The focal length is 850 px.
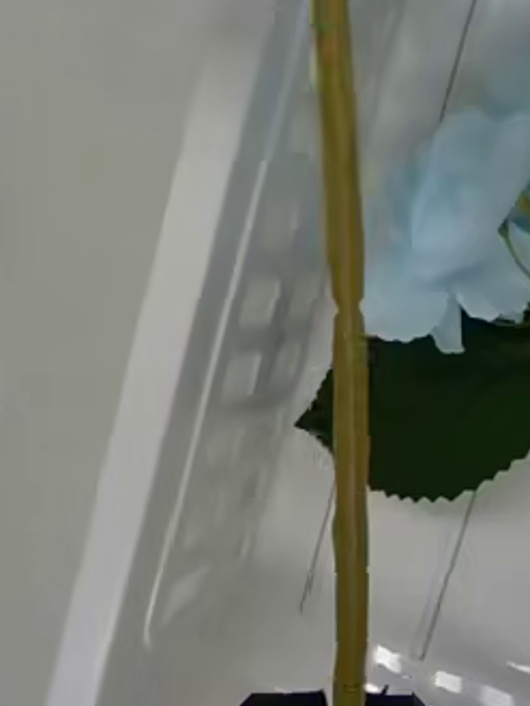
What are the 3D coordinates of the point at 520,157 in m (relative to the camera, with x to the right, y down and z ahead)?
(0.073, -0.056, 0.232)

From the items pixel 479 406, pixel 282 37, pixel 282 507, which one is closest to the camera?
pixel 282 37

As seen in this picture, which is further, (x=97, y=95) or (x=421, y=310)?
(x=97, y=95)

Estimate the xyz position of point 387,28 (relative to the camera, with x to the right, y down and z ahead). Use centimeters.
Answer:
(4.4, -11.7, 29.5)

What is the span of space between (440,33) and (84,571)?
21.9cm

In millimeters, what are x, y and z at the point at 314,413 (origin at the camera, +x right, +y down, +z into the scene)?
(19, 23, 323)

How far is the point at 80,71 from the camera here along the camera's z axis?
1.176 ft

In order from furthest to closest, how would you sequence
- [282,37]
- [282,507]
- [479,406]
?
[282,507]
[479,406]
[282,37]

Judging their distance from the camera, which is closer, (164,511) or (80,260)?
(164,511)

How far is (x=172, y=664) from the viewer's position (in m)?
0.307

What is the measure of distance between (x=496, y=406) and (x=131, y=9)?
21.9 centimetres

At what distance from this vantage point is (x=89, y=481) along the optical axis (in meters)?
0.383

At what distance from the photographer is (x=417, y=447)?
0.962 feet

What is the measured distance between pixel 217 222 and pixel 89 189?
0.496ft

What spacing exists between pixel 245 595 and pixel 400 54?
22.4cm

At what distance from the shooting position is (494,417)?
0.921 feet

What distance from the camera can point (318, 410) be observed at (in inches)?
12.67

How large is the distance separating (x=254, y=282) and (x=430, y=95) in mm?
102

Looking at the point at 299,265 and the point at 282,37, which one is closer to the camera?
the point at 282,37

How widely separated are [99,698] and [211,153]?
0.165 metres

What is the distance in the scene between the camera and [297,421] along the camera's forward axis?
33.3 centimetres

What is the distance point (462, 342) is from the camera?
0.287m

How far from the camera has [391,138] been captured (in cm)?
30.7
